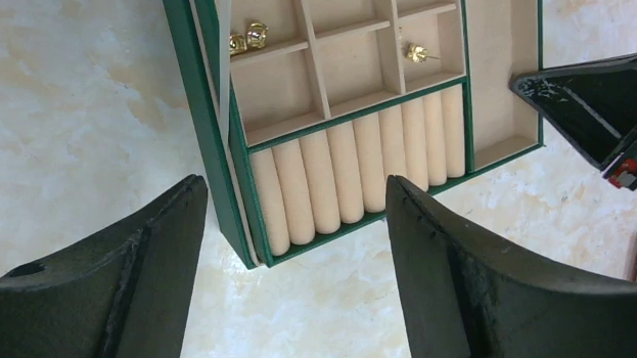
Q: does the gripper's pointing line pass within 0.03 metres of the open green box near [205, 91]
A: nope
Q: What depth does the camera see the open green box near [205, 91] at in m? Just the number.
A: 0.234
